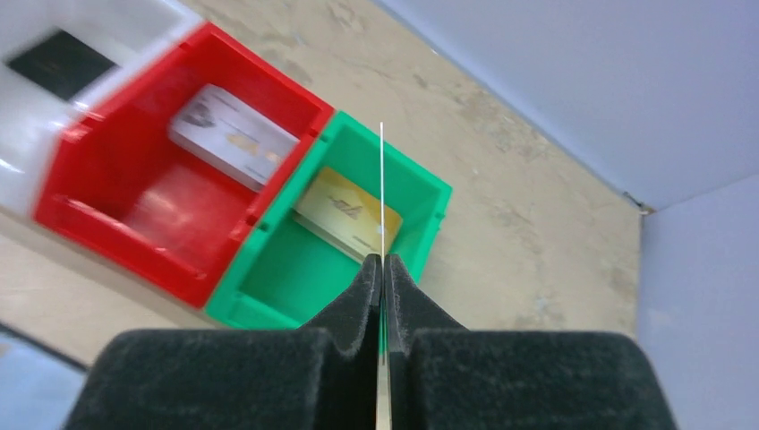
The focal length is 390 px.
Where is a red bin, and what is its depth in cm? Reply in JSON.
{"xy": [135, 199], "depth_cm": 29.8}
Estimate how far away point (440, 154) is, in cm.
46.4
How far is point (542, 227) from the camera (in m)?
0.492
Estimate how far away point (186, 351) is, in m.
0.033
